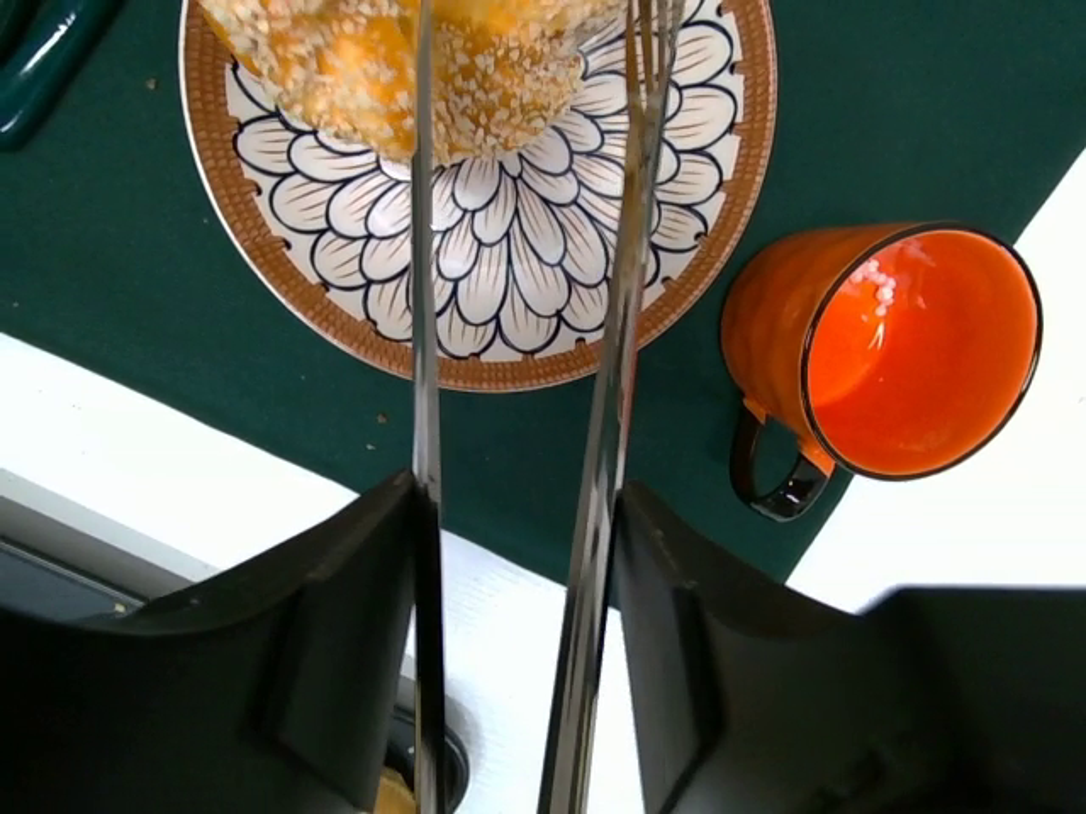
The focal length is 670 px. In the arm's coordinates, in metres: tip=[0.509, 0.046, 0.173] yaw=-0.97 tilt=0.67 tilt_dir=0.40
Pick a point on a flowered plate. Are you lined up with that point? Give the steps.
Flowered plate: pixel (340, 289)
Spot straight below the gripper: (484, 391)
Gap right in the picture ≈ -0.053 m
Gap up in the picture ≈ 0.039 m
Picture right, in the arm's axes = (cos(yaw), sin(yaw)) = (cos(-0.97), sin(-0.97)) = (0.565, -0.825)
Picture up, in the arm's axes = (-sin(yaw), cos(yaw)) = (0.825, 0.565)
Move = gap right × picture right + gap up × picture up = -0.053 × (0.565, -0.825) + 0.039 × (0.825, 0.565) = (0.002, 0.066) m
Goal = tip + move = (0.509, 0.046) + (0.002, 0.066) = (0.511, 0.112) m
Distance to move = √(0.002² + 0.066²) = 0.066 m
Lined up (within 0.02 m)? 0.066 ≥ 0.02, so no
